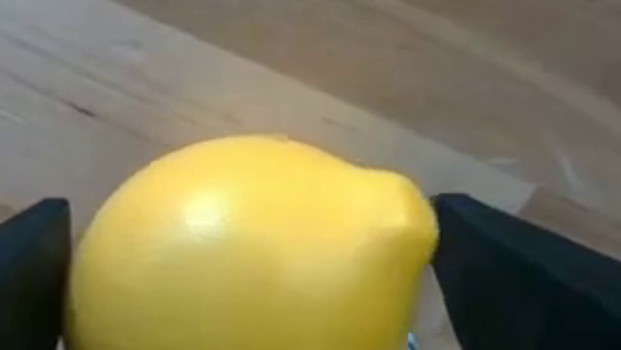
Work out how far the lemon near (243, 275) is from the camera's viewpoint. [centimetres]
8.0 centimetres.
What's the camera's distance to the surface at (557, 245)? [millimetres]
92 millimetres.
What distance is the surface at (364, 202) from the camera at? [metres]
0.085 metres.
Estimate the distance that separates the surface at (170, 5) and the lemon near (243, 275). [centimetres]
4.2 centimetres.
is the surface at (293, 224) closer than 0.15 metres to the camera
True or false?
True.
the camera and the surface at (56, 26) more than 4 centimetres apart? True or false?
True.
